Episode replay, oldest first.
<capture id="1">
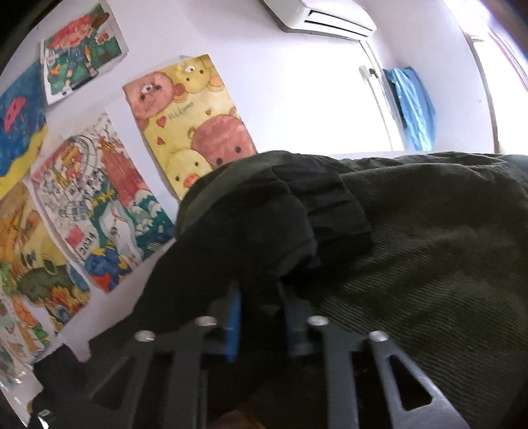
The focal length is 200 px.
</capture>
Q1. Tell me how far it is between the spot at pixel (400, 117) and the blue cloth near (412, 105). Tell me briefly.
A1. They're about 158 millimeters apart.

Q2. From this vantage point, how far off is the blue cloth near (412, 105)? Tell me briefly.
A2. Maybe 972 millimeters.

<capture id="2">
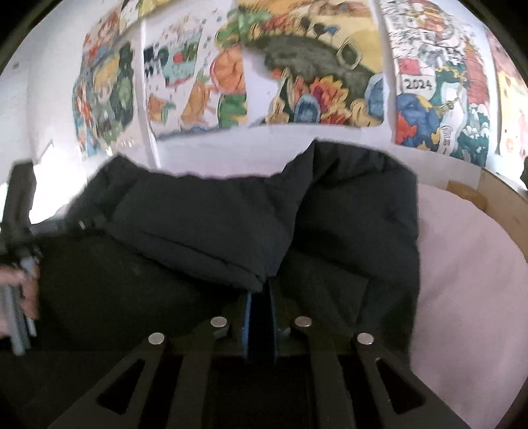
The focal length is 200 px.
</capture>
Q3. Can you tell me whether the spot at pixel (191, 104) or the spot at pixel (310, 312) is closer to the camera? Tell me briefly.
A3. That's the spot at pixel (310, 312).

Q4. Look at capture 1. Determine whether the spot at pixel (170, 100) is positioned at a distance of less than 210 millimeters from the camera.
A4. no

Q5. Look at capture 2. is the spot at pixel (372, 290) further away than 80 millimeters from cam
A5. yes

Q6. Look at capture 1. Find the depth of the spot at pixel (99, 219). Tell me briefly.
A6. About 350 millimeters from the camera.

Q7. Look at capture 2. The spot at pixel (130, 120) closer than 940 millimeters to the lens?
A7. yes

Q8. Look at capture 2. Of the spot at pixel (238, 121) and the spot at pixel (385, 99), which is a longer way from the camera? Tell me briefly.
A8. It would be the spot at pixel (238, 121).

